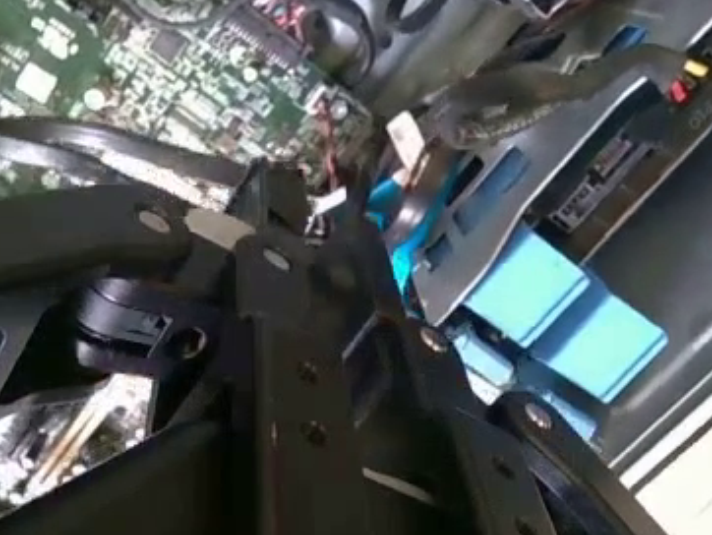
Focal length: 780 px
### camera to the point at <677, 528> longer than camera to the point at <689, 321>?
Yes.

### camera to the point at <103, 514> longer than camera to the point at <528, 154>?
No.

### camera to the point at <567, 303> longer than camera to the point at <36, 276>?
Yes.

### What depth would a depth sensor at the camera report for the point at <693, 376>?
About 22.7 centimetres.

